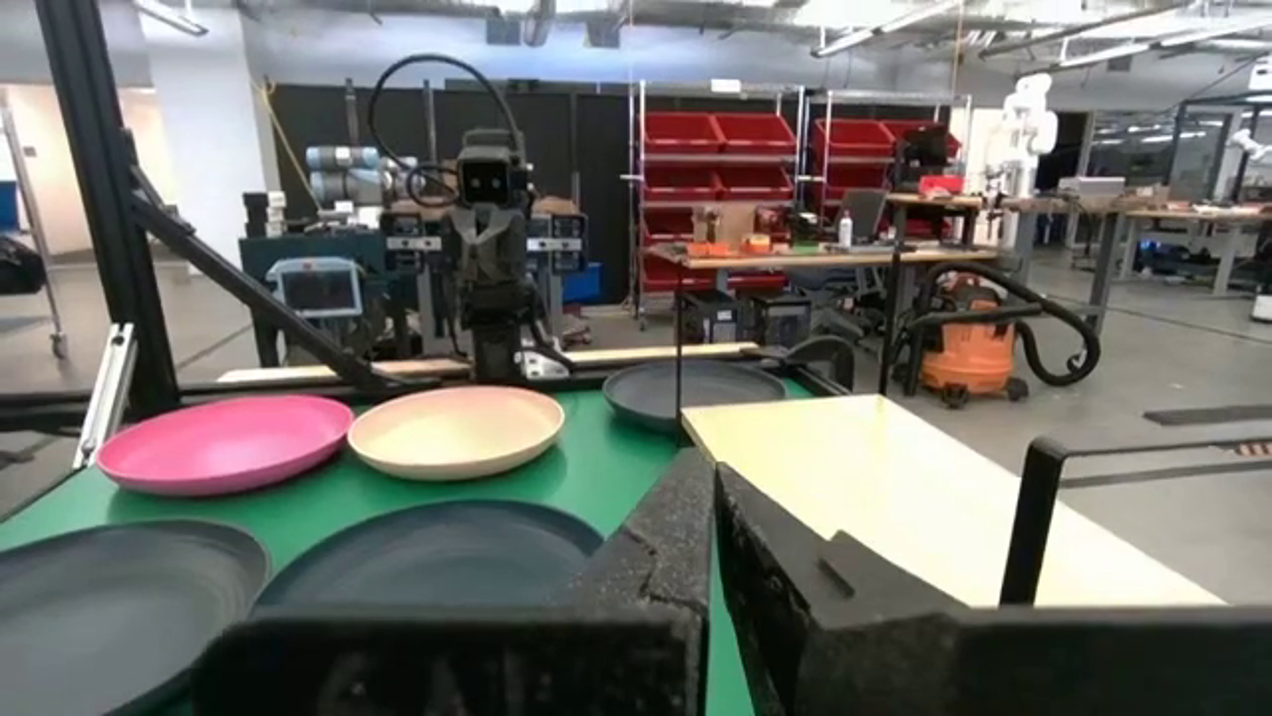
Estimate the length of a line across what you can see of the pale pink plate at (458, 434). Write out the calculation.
Physical size ≈ 18.1 cm
Opposite edges: (353, 445), (562, 422)
Apparent size = √((562 − 353)² + (445 − 422)²) = 210 px
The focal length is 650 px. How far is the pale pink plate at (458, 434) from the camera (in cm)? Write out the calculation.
Distance from the camera = focal length × physical size / apparent size = 650 × 18.1 / 210 = 56.0 cm
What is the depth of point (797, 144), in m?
4.113
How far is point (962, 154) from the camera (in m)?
4.456
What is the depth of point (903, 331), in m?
3.186
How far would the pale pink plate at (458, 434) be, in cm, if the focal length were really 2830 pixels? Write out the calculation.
Distance from the camera = focal length × physical size / apparent size = 2830 × 18.1 / 210 = 243.9 cm
